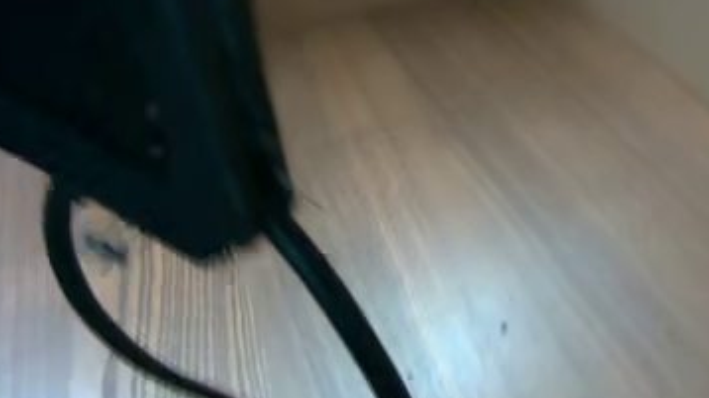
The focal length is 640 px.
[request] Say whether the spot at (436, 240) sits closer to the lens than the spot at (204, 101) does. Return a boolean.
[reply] False
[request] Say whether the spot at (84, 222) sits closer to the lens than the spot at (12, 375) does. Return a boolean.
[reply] False
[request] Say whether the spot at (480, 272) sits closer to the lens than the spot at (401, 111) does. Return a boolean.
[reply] True
